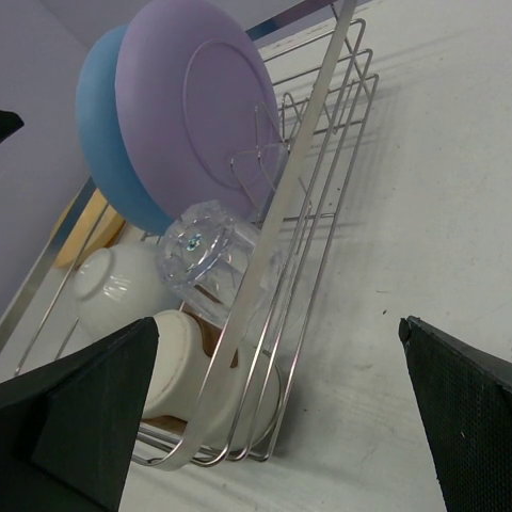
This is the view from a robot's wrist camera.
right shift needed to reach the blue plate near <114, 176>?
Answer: no
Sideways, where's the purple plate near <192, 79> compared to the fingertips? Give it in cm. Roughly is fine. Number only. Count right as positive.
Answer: -7
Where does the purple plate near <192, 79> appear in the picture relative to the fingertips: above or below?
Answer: above
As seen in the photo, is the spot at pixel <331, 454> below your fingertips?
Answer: yes
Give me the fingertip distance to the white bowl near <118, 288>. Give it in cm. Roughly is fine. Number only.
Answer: 27
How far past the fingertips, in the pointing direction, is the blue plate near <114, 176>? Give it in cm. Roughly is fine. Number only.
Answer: 19
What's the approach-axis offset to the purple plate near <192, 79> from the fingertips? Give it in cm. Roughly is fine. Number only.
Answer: 23
